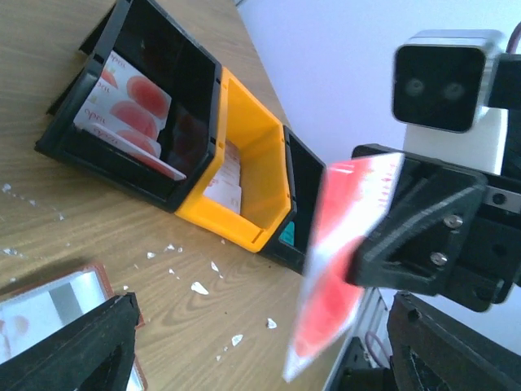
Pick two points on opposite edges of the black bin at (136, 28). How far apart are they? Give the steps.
Actual size ≈ 12.1 cm
Edges: (81, 69), (216, 131)
Apparent size = √((216 − 81)² + (131 − 69)²) = 149 px
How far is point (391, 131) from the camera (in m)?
0.62
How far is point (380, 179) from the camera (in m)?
0.12
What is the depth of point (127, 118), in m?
0.32
